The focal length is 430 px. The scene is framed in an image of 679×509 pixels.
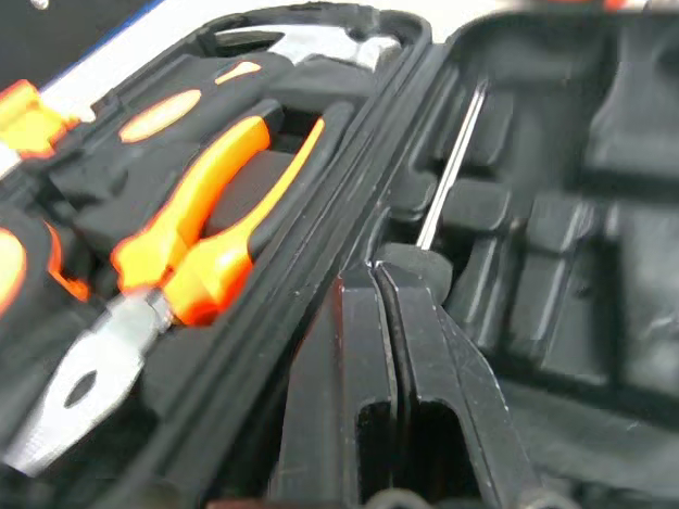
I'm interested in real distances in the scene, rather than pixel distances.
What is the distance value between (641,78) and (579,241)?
8.1cm

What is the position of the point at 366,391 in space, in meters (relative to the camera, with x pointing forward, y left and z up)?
(0.058, -0.004, -0.018)

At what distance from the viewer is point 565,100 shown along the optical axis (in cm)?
16.0

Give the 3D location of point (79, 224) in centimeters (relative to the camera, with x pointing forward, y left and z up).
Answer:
(14.6, 8.9, 1.0)

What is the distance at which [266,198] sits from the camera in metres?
0.138

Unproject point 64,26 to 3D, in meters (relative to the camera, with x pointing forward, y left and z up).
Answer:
(0.293, 0.190, 0.158)

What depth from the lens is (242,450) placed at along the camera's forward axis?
0.087 m

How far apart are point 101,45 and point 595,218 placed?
0.353 m

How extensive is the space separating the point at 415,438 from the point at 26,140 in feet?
0.679

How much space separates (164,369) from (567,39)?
0.199 m

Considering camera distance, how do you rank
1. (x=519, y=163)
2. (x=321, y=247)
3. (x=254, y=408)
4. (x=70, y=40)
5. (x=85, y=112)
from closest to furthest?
(x=254, y=408)
(x=321, y=247)
(x=519, y=163)
(x=85, y=112)
(x=70, y=40)

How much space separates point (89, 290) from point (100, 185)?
0.042 meters

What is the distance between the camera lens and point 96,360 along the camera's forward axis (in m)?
0.107

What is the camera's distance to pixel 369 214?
0.126m

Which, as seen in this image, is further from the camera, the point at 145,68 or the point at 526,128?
the point at 145,68

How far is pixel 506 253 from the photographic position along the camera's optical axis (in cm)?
11.3

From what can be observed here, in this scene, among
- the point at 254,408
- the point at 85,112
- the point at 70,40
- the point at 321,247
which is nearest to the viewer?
the point at 254,408

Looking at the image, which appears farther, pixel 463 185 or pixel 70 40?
pixel 70 40

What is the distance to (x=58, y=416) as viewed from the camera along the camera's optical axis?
0.099 metres

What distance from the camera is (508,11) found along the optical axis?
0.187 metres

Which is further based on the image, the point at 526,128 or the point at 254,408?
the point at 526,128

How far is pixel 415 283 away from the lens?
87 mm

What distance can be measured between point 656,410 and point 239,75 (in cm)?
18.9
